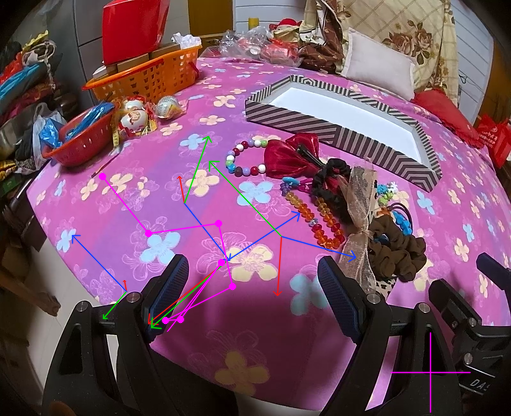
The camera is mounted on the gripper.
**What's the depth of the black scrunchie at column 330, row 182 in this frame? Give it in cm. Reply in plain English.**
That's 18.7 centimetres.

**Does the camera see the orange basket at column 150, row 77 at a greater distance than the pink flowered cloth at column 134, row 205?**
yes

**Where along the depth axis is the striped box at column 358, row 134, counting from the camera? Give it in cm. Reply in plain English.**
It's roughly 22.4 centimetres from the lens.

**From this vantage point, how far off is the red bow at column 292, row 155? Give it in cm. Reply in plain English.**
The camera is 21.3 centimetres from the red bow at column 292, row 155.

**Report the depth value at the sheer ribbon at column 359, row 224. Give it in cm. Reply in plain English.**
The camera is 14.4 centimetres from the sheer ribbon at column 359, row 224.

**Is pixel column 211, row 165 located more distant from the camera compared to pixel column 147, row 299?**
yes

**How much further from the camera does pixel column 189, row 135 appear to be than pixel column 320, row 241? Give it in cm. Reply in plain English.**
My estimate is 11.5 centimetres.

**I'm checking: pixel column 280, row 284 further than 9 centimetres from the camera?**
yes

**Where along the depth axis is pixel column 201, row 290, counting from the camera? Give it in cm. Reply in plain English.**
The depth is 14.5 centimetres.

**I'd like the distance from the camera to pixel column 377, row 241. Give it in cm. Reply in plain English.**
It's 15.0 centimetres away.

